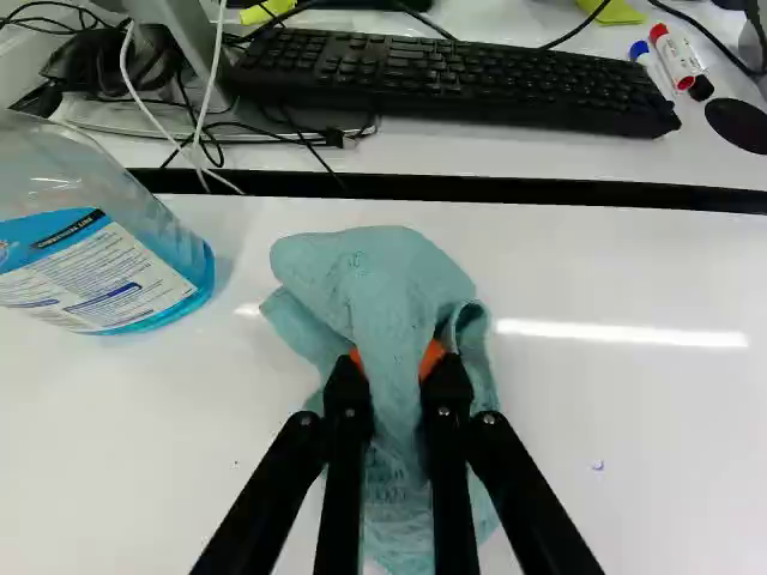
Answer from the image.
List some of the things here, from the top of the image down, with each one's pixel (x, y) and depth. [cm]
- monitor stand: [187, 20]; 22.6 cm
- red marker: [674, 54]; 32.6 cm
- black keyboard: [299, 67]; 28.3 cm
- black cable: [327, 133]; 27.6 cm

